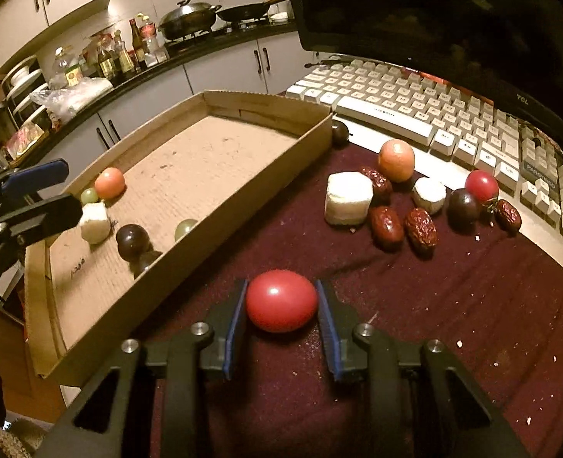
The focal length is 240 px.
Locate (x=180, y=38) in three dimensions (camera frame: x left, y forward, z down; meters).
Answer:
(0.541, 0.884, -1.018)

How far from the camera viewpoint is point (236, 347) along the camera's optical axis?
8.0cm

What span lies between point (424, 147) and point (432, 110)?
52 millimetres

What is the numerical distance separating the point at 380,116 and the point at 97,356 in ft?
0.981

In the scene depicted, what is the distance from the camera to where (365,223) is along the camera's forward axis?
15.4cm

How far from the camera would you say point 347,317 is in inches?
3.46

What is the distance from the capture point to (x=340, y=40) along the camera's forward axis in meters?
0.275

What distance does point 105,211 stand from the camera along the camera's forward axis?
17.0 cm

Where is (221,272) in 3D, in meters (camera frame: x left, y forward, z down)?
(0.038, 0.146, 0.028)

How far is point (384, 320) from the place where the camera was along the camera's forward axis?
0.113 m

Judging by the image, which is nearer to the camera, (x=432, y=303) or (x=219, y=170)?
(x=432, y=303)

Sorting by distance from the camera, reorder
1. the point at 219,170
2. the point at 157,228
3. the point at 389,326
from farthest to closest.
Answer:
the point at 219,170, the point at 157,228, the point at 389,326

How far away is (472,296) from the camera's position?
108 mm

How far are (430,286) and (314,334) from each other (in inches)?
2.93

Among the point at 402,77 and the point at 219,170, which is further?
the point at 402,77

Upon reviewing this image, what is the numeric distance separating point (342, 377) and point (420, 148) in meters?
0.211

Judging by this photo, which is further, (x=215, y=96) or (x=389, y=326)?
(x=215, y=96)

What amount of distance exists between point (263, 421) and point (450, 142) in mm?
249

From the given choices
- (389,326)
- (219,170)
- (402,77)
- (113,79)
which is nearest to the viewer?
(389,326)

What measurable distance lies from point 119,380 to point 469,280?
183 millimetres

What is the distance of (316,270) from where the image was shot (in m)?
0.139

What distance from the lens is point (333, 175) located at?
15.0cm

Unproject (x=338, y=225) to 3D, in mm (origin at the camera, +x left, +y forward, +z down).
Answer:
(-38, 157, -2)
